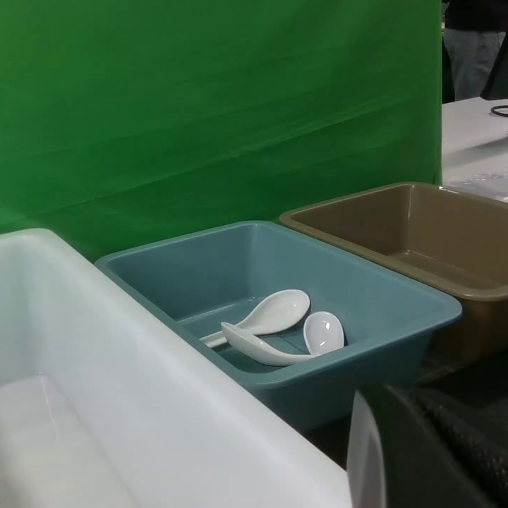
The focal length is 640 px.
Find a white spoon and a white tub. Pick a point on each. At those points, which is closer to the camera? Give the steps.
White spoon: pixel (322, 329), depth ~ 63.5 cm
White tub: pixel (109, 424), depth ~ 48.7 cm
Compare the depths: 48.7 < 63.5
Answer: white tub
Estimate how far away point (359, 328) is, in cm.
62.3
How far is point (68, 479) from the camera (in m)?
0.489
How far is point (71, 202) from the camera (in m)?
0.659
